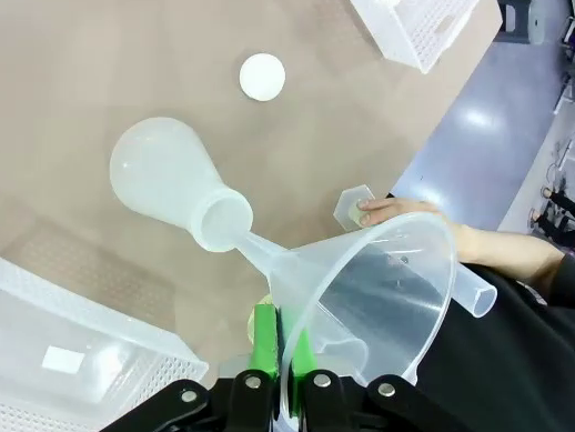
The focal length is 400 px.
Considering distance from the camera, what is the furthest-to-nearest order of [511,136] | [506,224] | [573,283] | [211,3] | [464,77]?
[506,224], [511,136], [464,77], [573,283], [211,3]

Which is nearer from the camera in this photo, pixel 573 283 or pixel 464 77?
pixel 573 283

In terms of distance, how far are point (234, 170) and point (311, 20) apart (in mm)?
207

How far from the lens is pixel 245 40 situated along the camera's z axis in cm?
41.6

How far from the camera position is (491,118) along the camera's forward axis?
2500 mm

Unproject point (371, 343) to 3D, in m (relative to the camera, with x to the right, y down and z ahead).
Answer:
(0.038, 0.057, 0.172)

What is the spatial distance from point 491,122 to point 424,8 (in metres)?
2.35

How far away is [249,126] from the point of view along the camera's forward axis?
46.1 centimetres

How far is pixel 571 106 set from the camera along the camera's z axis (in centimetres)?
357.4

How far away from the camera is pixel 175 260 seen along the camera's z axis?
47.1cm

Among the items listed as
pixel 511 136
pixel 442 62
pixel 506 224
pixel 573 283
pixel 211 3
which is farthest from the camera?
pixel 506 224

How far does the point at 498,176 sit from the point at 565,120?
166.3 centimetres

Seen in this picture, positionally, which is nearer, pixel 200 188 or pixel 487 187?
pixel 200 188

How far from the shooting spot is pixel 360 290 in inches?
6.99

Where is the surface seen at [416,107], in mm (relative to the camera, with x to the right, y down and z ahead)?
(212, -178, 622)

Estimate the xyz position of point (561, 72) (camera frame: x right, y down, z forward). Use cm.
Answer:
(265.9, -139.6, 309.8)

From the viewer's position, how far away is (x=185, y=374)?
480 mm

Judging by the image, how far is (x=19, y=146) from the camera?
318 millimetres

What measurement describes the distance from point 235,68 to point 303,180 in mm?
182

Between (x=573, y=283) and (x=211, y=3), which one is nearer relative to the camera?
(x=211, y=3)

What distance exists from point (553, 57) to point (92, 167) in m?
3.85

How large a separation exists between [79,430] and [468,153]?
8.549 feet

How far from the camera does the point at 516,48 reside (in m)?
2.40
